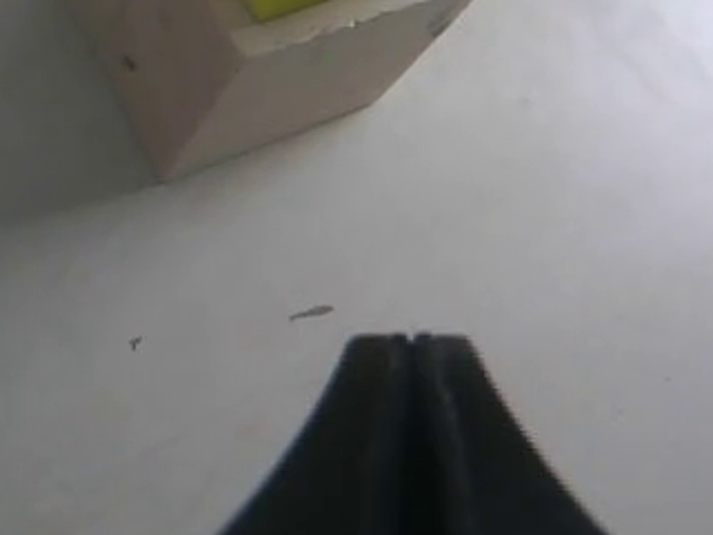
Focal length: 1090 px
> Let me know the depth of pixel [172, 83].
Approximately 28.4 centimetres.
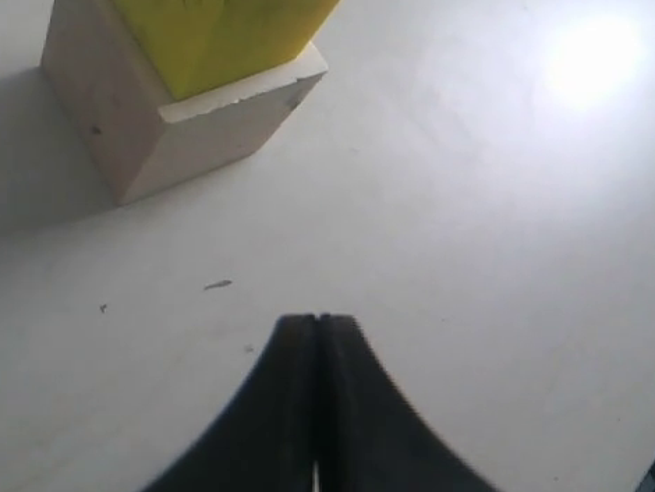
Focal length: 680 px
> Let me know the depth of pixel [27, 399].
Approximately 26.6 centimetres.
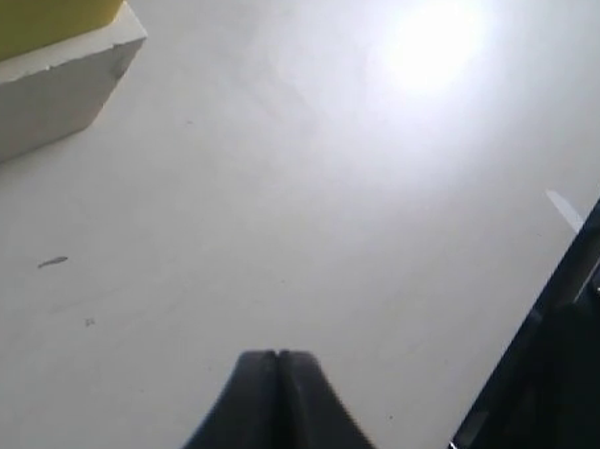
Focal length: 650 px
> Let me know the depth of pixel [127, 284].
Approximately 31.0 centimetres.
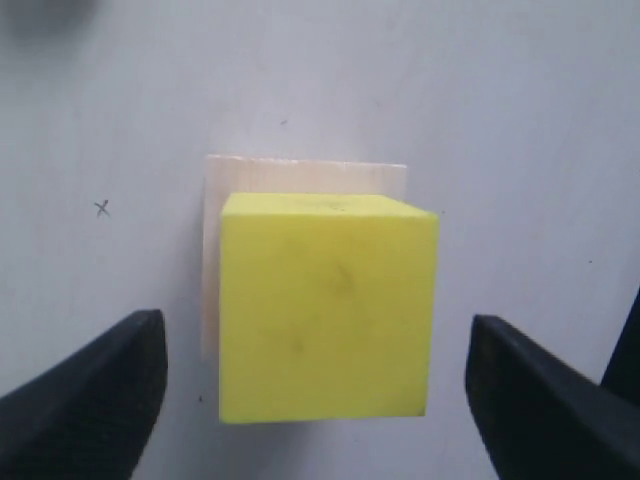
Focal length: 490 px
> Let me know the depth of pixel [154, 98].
Approximately 25.5 centimetres.
